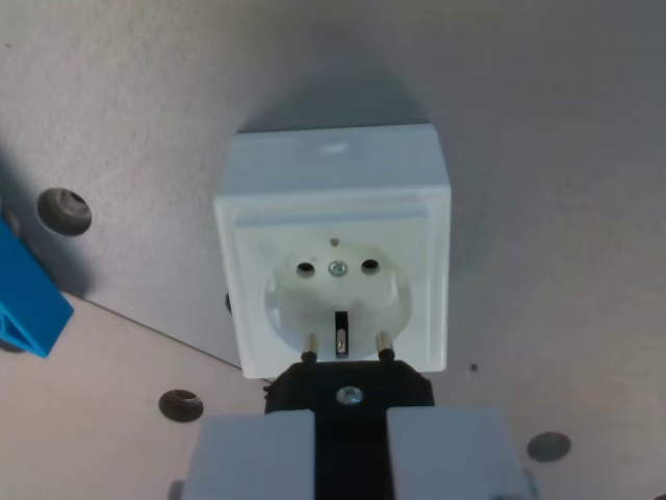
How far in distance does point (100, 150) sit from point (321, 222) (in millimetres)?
88

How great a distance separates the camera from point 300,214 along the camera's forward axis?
0.516 feet

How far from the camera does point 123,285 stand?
0.229m

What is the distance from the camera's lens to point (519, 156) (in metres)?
0.199

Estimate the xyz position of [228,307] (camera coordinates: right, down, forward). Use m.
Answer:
(-0.040, 0.019, 0.232)

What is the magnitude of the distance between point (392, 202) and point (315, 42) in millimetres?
58

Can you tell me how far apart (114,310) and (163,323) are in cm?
1.8

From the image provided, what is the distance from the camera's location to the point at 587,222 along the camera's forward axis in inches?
8.28

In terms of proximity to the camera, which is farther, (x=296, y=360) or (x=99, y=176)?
(x=99, y=176)

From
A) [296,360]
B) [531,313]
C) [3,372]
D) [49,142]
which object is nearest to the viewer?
[296,360]

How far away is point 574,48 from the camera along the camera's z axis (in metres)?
0.182

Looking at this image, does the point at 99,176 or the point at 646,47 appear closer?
the point at 646,47

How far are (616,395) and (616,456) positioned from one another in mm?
36

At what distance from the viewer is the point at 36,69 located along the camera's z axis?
19.0 cm

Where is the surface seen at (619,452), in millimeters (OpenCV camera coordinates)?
(118, 83, 266)

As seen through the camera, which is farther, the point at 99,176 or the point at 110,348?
the point at 110,348

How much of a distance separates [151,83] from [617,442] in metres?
0.227

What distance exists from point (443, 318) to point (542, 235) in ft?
0.199

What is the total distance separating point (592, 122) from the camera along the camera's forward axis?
0.193 meters

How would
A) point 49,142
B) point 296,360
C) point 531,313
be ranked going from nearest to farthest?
1. point 296,360
2. point 49,142
3. point 531,313

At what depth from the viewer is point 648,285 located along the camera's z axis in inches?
8.78

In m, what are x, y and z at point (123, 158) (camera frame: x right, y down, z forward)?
(-0.069, -0.031, 0.203)

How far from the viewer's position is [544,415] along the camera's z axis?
0.256m
